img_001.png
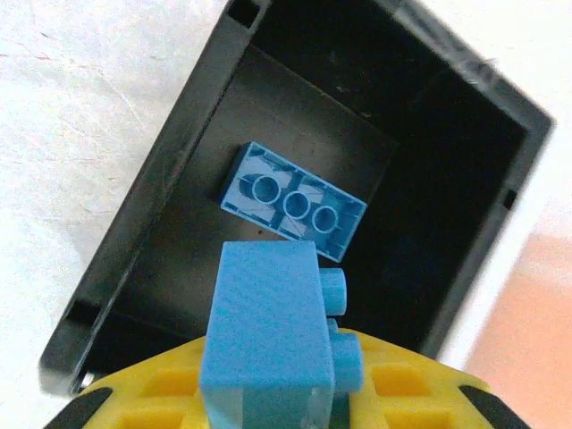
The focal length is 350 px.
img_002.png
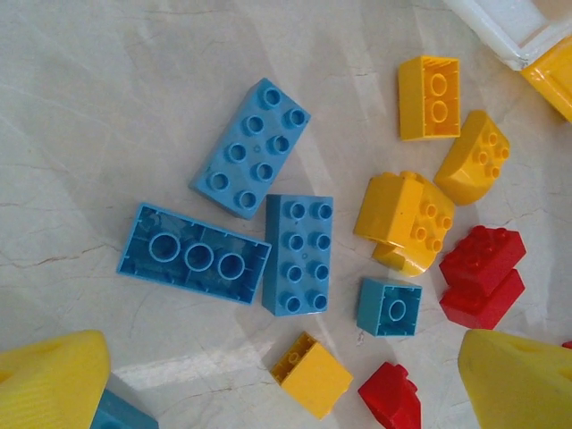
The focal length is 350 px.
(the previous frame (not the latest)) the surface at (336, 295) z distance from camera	71 millimetres.
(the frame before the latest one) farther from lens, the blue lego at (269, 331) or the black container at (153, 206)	The black container.
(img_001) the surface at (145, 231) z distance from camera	89 millimetres.
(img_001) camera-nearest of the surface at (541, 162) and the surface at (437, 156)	The surface at (541, 162).
